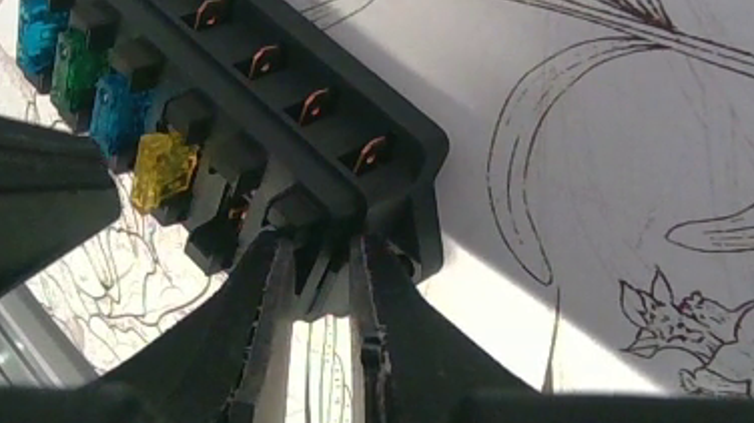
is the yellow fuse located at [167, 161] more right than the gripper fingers No
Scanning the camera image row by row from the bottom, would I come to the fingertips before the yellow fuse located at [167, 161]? Yes
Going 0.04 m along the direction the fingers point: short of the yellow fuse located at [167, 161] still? No
